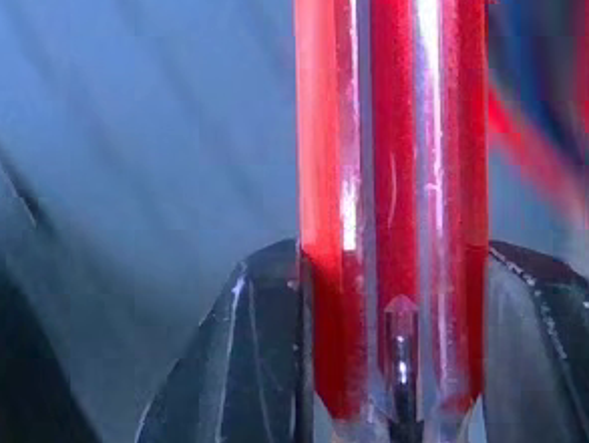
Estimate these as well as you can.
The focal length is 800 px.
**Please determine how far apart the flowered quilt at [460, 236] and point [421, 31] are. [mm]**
Flowered quilt not found.

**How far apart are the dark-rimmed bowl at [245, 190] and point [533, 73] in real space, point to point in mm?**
No dark-rimmed bowl in this image.

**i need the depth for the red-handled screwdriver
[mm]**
About 92 mm.

